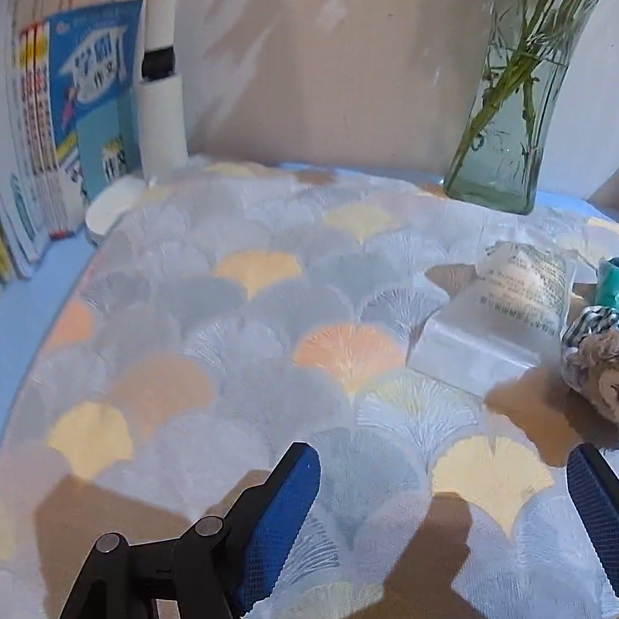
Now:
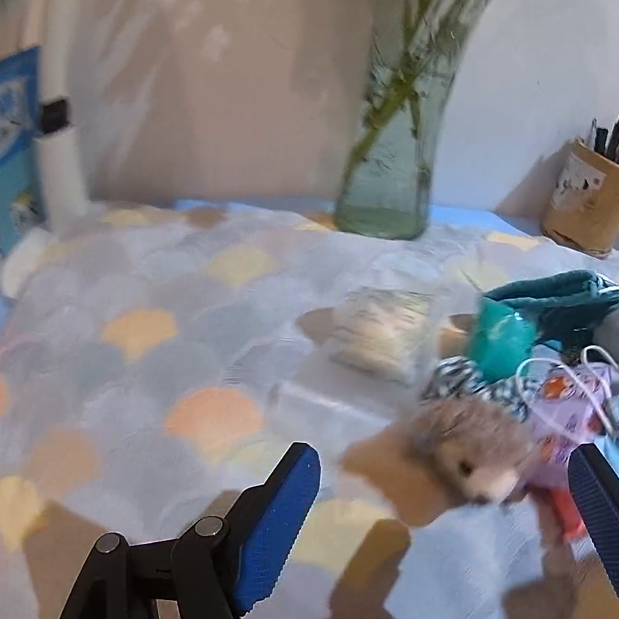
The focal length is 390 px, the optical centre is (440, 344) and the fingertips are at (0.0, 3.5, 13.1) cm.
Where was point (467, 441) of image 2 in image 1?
out of view
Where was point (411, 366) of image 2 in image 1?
[554, 314]
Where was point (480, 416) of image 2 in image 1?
out of view
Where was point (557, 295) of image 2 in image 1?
out of view
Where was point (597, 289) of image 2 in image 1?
out of view
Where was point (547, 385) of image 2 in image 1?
out of view
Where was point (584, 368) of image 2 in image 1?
out of view
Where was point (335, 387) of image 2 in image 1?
[481, 329]
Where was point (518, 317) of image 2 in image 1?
out of view
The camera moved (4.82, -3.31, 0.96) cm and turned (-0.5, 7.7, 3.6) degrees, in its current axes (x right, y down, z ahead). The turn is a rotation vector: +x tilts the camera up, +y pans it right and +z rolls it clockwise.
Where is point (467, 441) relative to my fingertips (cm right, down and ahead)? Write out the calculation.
Same point in image 1: out of view, so can't triangulate
Depth ≈ 14.8 cm
Right of the camera = (x - centre x) × depth / focal length = (467 - 440) × 14.8 / 390 = 1.0 cm
Down from the camera = (y - centre y) × depth / focal length = (441 - 344) × 14.8 / 390 = 3.7 cm
Offset = (right, down, depth) - fingertips = (1.0, 3.7, 14.8) - (0.0, 3.5, 13.1) = (1.0, 0.2, 1.7) cm
Between the fingers? no
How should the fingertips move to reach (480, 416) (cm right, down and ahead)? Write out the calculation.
Same point in image 1: out of view, so can't triangulate
Depth ≈ 15.1 cm
Right of the camera = (x - centre x) × depth / focal length = (480 - 440) × 15.1 / 390 = 1.5 cm
Down from the camera = (y - centre y) × depth / focal length = (416 - 344) × 15.1 / 390 = 2.8 cm
Offset = (right, down, depth) - fingertips = (1.5, 2.8, 15.1) - (0.0, 3.5, 13.1) = (1.5, -0.7, 2.0) cm
Between the fingers? no
